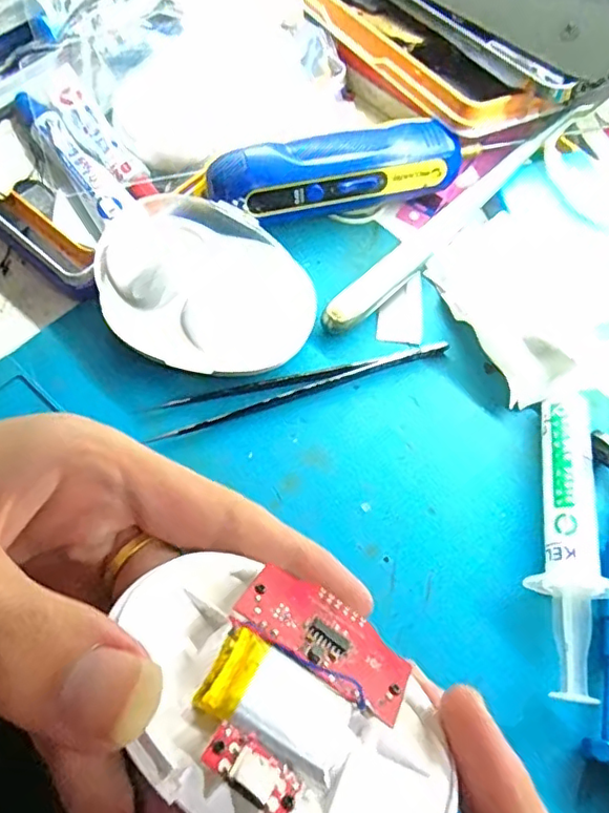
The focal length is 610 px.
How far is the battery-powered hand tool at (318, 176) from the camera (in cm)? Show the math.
Edges: (207, 195), (461, 151)
Real span across the view ≈ 11.4 cm
Span in the image = √((461 − 207)² + (195 − 151)²) = 258 px
Distance from the camera = focal length × real span ÷ span in the image = 610 × 11.4 ÷ 258 = 27.0 cm
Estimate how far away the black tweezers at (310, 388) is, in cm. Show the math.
Edges: (148, 439), (447, 346)
Real span across the view ≈ 13.0 cm
Span in the image = √((447 − 148)² + (439 − 346)²) = 313 px
Distance from the camera = focal length × real span ÷ span in the image = 610 × 13.0 ÷ 313 = 25.3 cm
